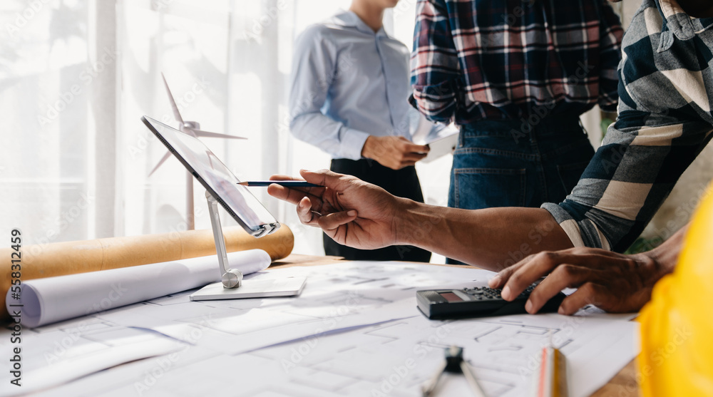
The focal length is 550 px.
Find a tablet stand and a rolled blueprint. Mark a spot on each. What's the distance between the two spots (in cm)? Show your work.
Tablet stand: at (235, 274), depth ≈ 70.8 cm
Rolled blueprint: at (121, 286), depth ≈ 62.5 cm
Difference in the image plane ≈ 11.2 cm
Depth difference = 70.8 − 62.5 = 8.3 cm
Distance = √(difference in the image plane² + depth difference²) = √(11.2² + 8.3²) = 13.9 cm
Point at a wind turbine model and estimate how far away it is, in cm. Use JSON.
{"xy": [192, 132], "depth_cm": 105.1}
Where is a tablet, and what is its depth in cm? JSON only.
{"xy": [215, 179], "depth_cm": 67.9}
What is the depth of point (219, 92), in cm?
157.6
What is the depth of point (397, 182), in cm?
143.5
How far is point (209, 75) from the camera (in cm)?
154.2
